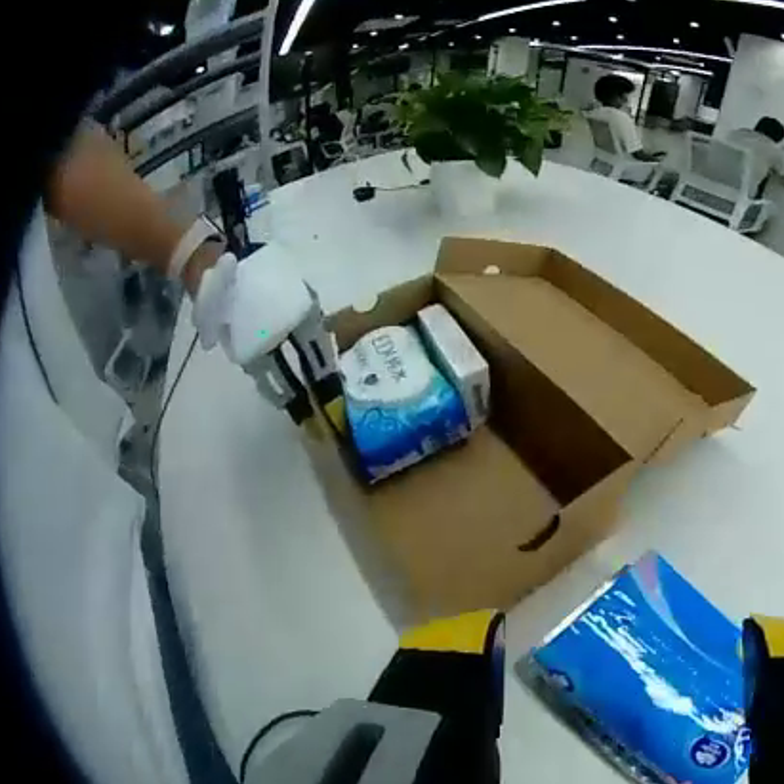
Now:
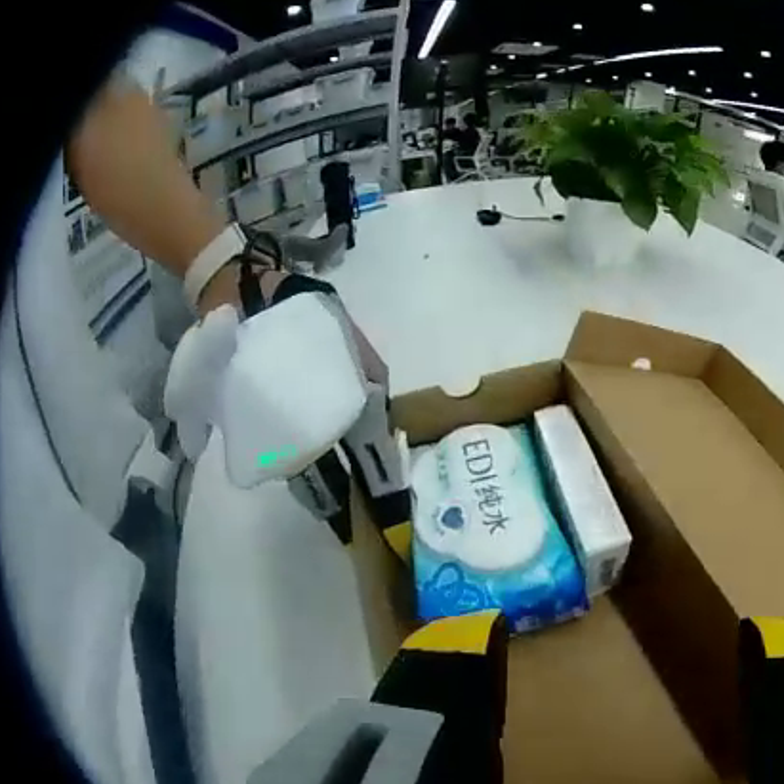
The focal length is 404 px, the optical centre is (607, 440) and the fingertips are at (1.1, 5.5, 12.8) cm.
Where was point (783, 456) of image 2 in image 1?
[608, 317]
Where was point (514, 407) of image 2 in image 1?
[403, 311]
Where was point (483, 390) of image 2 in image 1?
[381, 303]
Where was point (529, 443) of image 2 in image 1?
[416, 332]
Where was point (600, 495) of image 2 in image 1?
[466, 348]
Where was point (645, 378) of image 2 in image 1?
[496, 280]
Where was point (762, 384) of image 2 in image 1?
[587, 271]
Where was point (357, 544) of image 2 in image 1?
[307, 420]
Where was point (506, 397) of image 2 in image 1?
[397, 305]
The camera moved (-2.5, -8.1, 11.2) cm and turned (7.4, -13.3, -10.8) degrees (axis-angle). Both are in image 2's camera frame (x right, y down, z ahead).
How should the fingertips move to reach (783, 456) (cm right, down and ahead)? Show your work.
Match in image 1: (608, 317)
Lens distortion: too large to triangulate
Depth ~ 30.2 cm
Right of the camera ~ 14.1 cm
Down from the camera ~ 1.3 cm
From the fingertips = (right, down, depth) - fingertips = (14.1, 1.3, 30.2) - (1.1, 5.5, 12.8) = (13.0, -4.2, 17.4) cm
Between the fingers? no
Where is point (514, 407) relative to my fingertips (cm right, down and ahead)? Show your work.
Match in image 1: (403, 311)
Lens distortion: too large to triangulate
Depth ~ 28.6 cm
Right of the camera ~ -6.8 cm
Down from the camera ~ -2.4 cm
From the fingertips = (right, down, depth) - fingertips = (-6.8, -2.4, 28.6) - (1.1, 5.5, 12.8) = (-7.9, -7.9, 15.8) cm
Between the fingers? no
